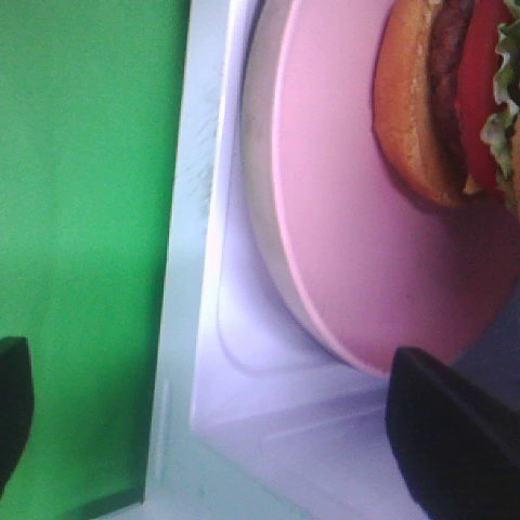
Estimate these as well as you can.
Query: Quick check: fingertips to the pink plate at pixel (x=379, y=270), along the approach axis, how far? Give it in centimeters.
Result: Around 11.7 cm.
Query: Before grasping the burger at pixel (x=468, y=83), what lateral and vertical alignment move is needed? Give it in centimeters.
Result: Right: 9.1 cm; up: 5.5 cm.
Query: Tool tip moves 4 cm along its heading. Still short of the burger at pixel (x=468, y=83) afterwards? True or false?
Result: True.
Query: How far do I shift left or right to line up with the pink plate at pixel (x=379, y=270)? Give it in centimeters.
Result: Right: 7.5 cm.
